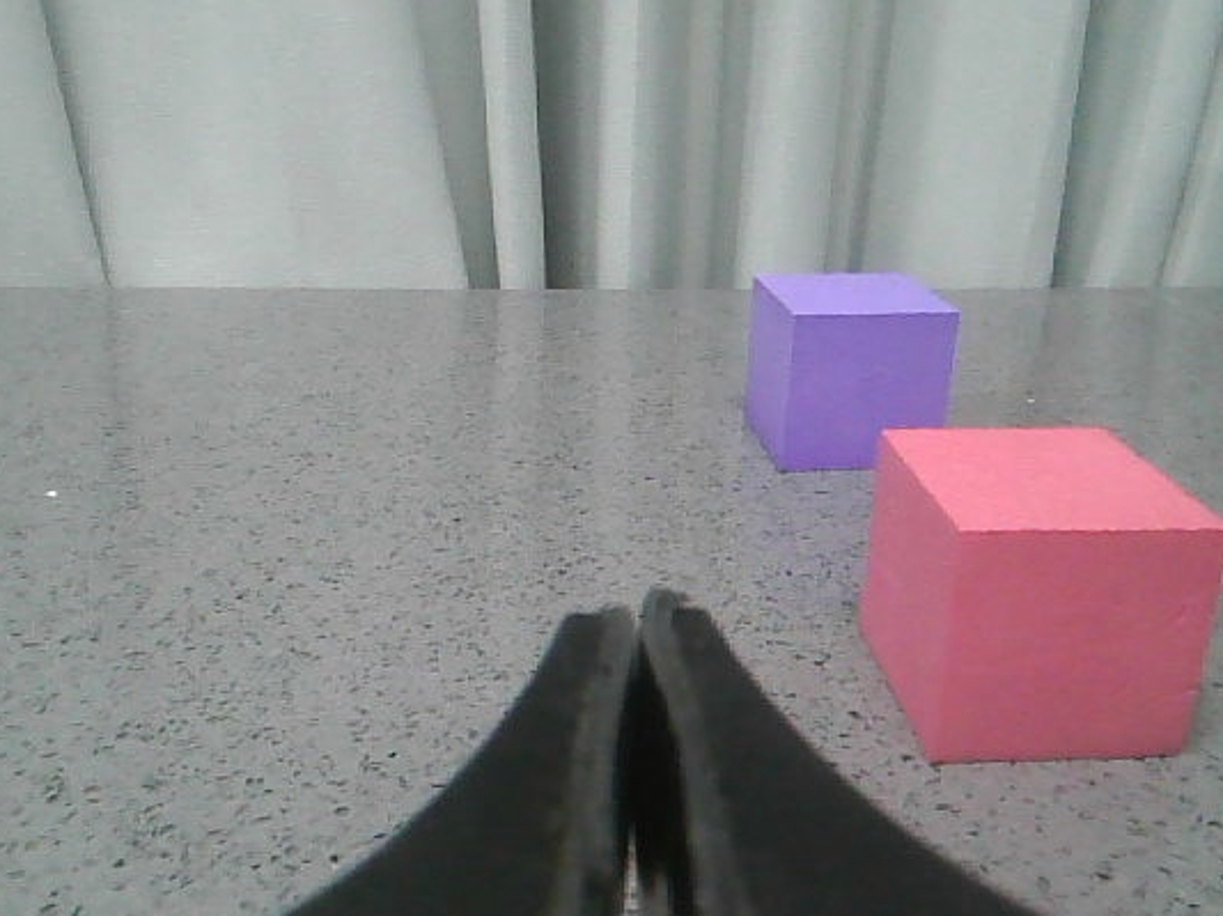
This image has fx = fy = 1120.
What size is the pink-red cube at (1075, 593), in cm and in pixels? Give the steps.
Actual size ~ 8.6 cm
Endpoints: (861, 596), (1219, 591)
Size in the image = sqrt((1219 - 861)**2 + (596 - 591)**2) = 358 px
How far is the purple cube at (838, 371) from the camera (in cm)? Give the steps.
Actual size ~ 7.8 cm
Endpoints: (749, 371), (951, 371)
Size in the image = 951 - 749 = 202 px
Distance from the camera = focal length * actual size / size in the image = 1120 * 7.8 / 202 = 43.2 cm
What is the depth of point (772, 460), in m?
0.42
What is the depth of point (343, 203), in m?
0.63
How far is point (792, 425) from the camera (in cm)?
40.6
